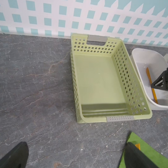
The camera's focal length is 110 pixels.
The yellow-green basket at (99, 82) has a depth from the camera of 0.404 meters.
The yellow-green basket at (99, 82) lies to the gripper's right.
